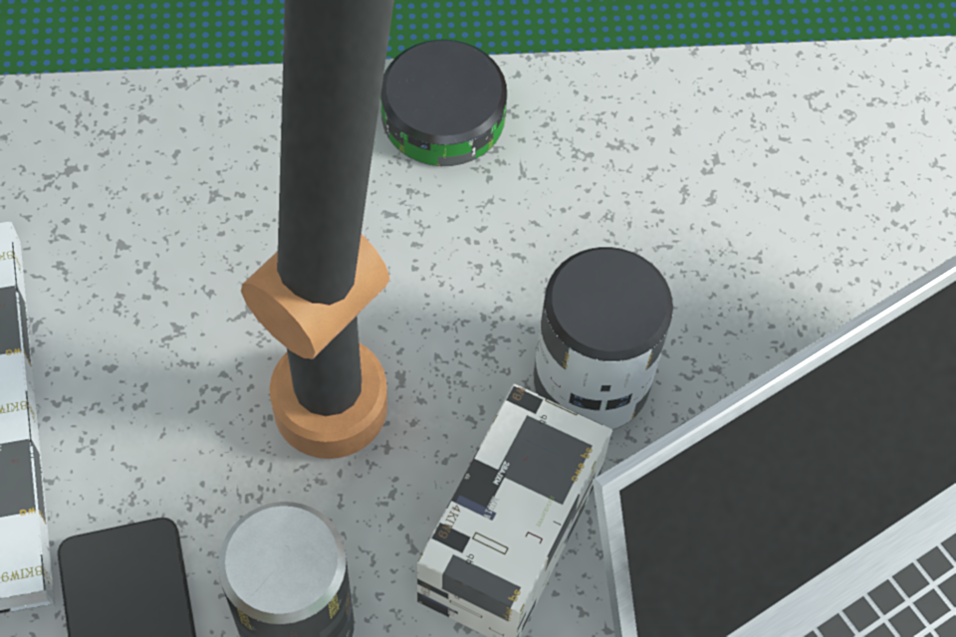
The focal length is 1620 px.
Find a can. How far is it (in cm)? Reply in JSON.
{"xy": [602, 333], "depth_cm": 91.3}
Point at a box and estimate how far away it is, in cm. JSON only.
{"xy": [512, 515], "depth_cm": 90.0}
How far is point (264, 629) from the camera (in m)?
0.84
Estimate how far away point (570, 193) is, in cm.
108.4
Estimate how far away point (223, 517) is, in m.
0.97
